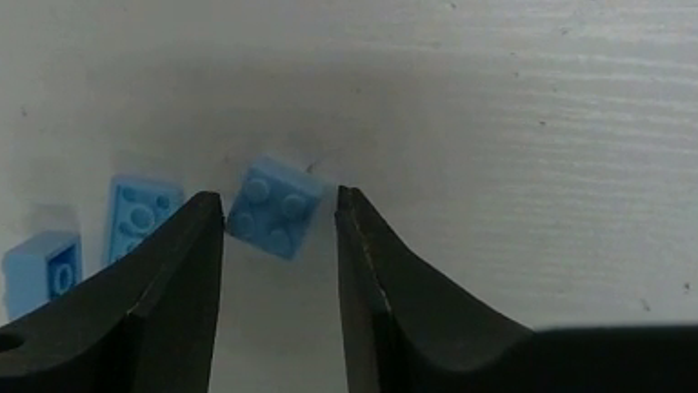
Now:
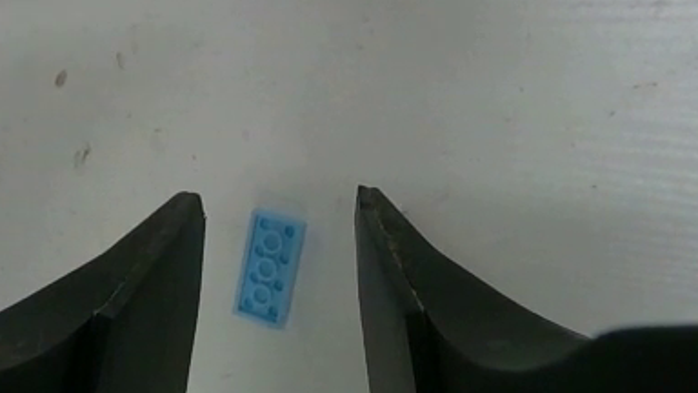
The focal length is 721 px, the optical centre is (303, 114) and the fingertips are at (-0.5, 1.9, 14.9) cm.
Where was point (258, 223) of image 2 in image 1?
[121, 194]
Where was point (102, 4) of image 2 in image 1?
out of view
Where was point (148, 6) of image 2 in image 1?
out of view
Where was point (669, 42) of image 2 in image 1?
out of view
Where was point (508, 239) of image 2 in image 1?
[442, 191]
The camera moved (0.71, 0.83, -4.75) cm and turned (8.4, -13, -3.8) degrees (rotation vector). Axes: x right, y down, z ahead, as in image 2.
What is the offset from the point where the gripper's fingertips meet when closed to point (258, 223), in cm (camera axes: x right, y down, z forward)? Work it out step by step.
Match in image 1: (121, 194)
Lens distortion: small
Corrected for the turn = (121, 194) rotated by (-8.4, 13, 3.8) degrees = (278, 293)
Disparity in y = 293 − 223 = 70 px
Pixels from centre = 293 − 114 = 179 px
Depth = (focal length × move down − pixels from centre × move ahead) ÷ disparity = (721 × 0.83 − 179 × (-4.75)) ÷ 70 = (598.43 − (-850.25)) ÷ 70 = 1448.68 ÷ 70 = 20.7 cm
Right of the camera = (x − centre x) × depth ÷ focal length = (258 − 303) × 20.7 ÷ 721 = -1.3 cm
Down from the camera = (y − centre y) × depth ÷ focal length = (223 − 114) × 20.7 ÷ 721 = 3.1 cm
Offset = (right, down, depth) − fingertips = (-1.3, 3.1, 20.7) − (-0.5, 1.9, 14.9) = (-0.8, 1.2, 5.8) cm
Would the fingertips close on that exact spot? no
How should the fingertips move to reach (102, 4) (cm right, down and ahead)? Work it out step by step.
Match in image 1: out of view, so can't triangulate
Estimated depth ≈ 23.4 cm
Right of the camera = (x − centre x) × depth ÷ focal length = (102 − 303) × 23.4 ÷ 721 = -6.5 cm
Down from the camera = (y − centre y) × depth ÷ focal length = (4 − 114) × 23.4 ÷ 721 = -3.6 cm
Offset = (right, down, depth) − fingertips = (-6.5, -3.6, 23.4) − (-0.5, 1.9, 14.9) = (-6.0, -5.5, 8.5) cm
Would the fingertips close on that exact spot? no
